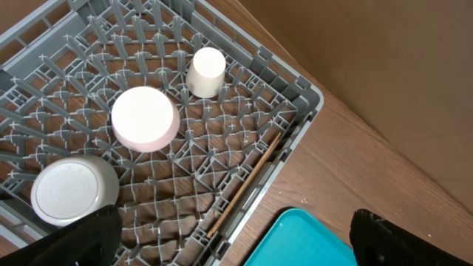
Input: how far forward along the gripper's axis is the small white cup at (x=76, y=185) relative to the finger tips
Output: Moving straight along its axis, the tool tip reaches the level of the small white cup at (x=76, y=185) after 21.1 cm.
Input: Looking at the image, does the small white cup at (x=76, y=185) sit to the right of the end effector? (Y/N)
Output: N
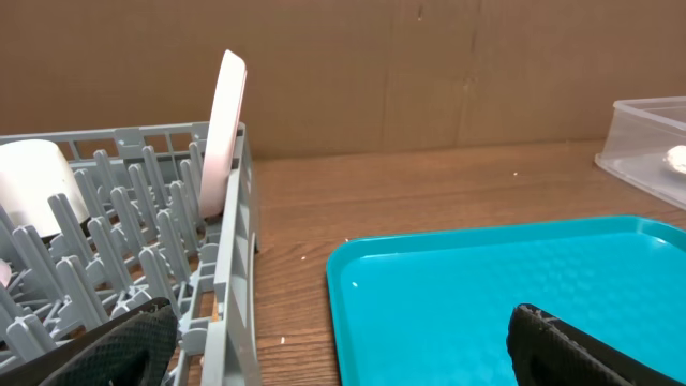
Input: how far forward along the gripper's axis is the small white cup relative to the finger tips
Output: Moving straight along its axis, the tool tip reaches the level of the small white cup after 23.9 cm.
Input: Looking at the image, does the small white cup sit to the right of the end effector? (Y/N)
Output: N
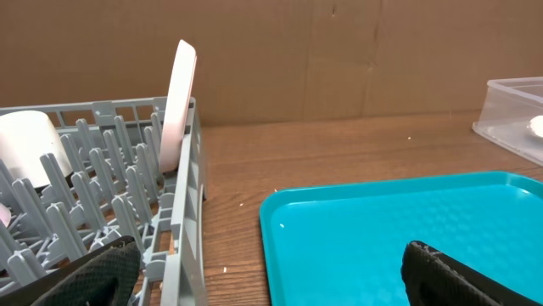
Input: how far forward along the gripper's axis is the teal tray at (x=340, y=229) relative to the finger tips
Output: Moving straight along its axis, the tool tip reaches the level of the teal tray after 19.2 cm.
Input: Looking at the image, does the teal tray sit to the right of the end effector? (Y/N)
Output: Y
